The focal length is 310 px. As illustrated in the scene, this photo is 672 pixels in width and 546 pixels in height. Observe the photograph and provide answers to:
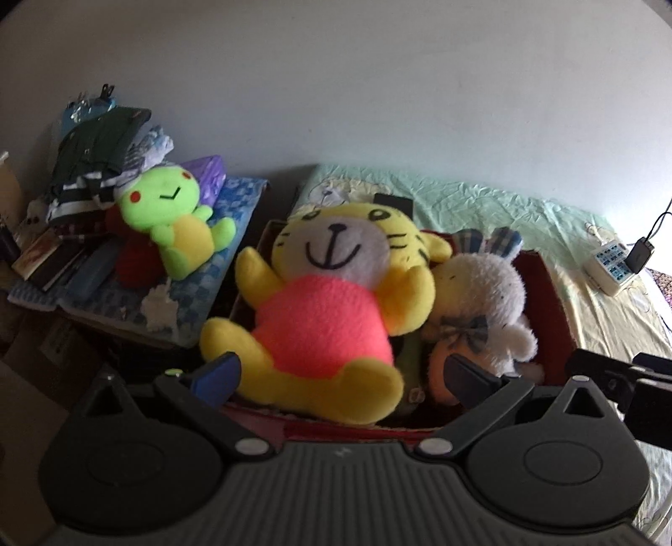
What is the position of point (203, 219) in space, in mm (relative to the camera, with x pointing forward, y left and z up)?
(443, 221, 94)

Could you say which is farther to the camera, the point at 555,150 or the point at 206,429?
the point at 555,150

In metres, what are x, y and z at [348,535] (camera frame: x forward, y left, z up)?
(0.037, 0.000, -0.040)

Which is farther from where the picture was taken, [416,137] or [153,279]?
[416,137]

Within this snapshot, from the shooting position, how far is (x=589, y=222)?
56.6cm

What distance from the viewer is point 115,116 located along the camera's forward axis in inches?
16.90

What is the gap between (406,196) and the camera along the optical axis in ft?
1.880

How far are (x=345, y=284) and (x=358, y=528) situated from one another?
0.159 metres

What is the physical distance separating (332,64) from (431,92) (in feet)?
0.647

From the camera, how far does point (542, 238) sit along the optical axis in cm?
51.2

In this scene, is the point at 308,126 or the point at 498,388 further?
the point at 308,126

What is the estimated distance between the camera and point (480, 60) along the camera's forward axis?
44.0 cm

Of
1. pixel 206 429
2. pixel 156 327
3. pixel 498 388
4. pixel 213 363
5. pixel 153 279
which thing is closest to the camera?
pixel 206 429

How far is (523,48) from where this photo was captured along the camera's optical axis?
397 millimetres

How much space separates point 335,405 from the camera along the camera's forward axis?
0.164 m

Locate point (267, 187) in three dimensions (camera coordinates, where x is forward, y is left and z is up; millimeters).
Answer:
(649, 173, 202)

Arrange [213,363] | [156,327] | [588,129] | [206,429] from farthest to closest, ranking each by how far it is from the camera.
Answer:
[588,129]
[156,327]
[213,363]
[206,429]

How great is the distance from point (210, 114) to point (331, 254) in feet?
2.004

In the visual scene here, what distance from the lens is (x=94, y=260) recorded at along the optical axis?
1.334 ft

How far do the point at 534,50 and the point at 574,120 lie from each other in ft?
0.585

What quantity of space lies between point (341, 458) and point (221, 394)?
0.073 m

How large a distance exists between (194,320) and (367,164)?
476mm

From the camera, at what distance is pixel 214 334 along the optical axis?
161 millimetres
